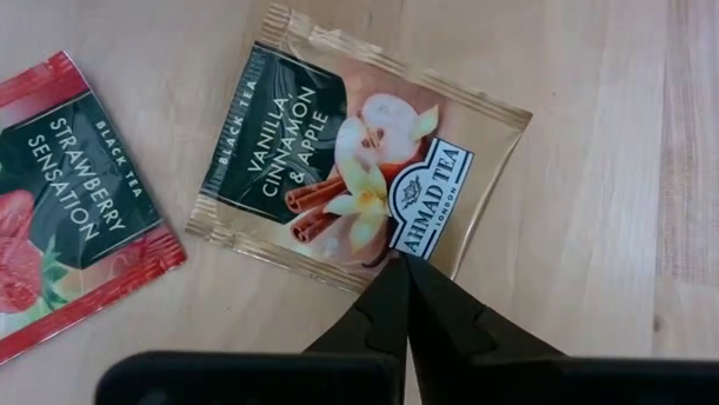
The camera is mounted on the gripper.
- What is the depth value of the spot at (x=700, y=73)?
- I'd say 11.2 cm.
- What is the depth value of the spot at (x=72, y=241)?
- I'd say 8.9 cm.
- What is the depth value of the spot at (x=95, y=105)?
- I'd say 9.2 cm.
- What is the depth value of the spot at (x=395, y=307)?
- I'd say 7.4 cm.
